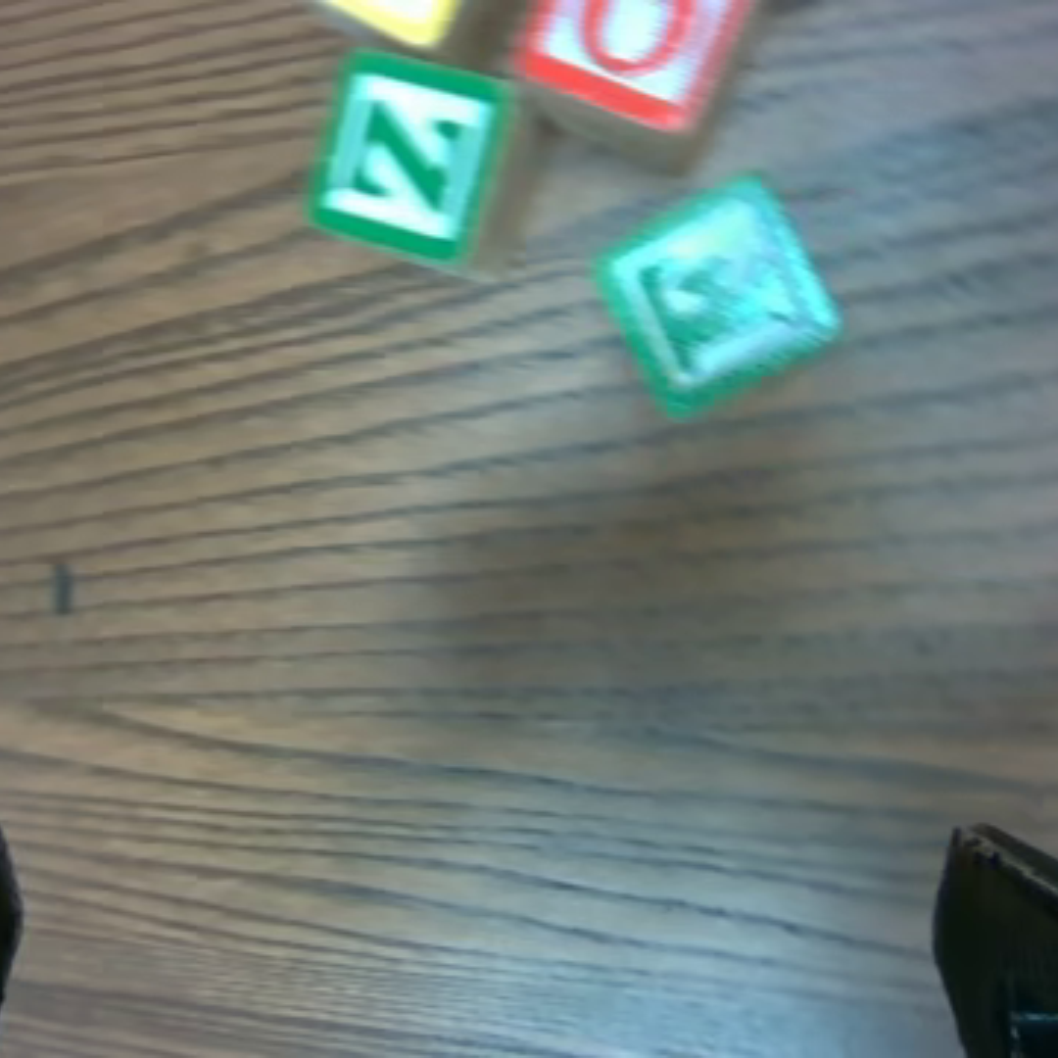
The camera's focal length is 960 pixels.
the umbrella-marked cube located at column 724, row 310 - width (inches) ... 1
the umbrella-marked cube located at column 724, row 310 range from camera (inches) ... 6
